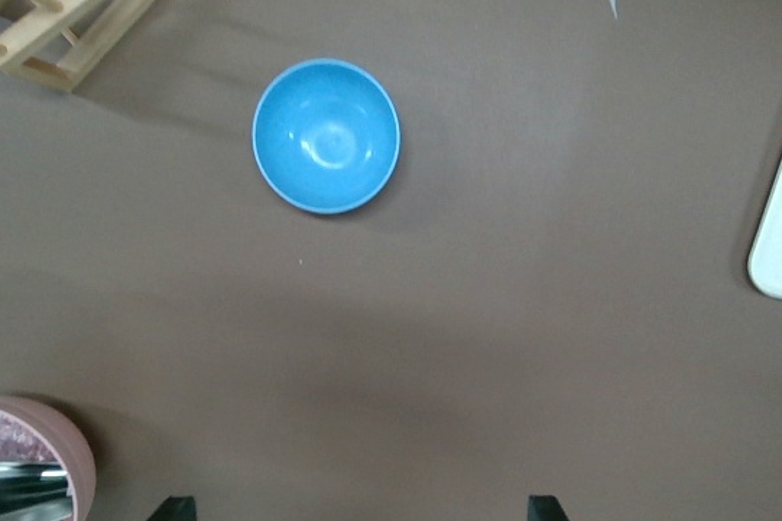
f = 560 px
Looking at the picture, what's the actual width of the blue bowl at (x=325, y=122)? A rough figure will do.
14cm
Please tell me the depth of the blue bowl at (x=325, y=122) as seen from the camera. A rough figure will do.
54cm
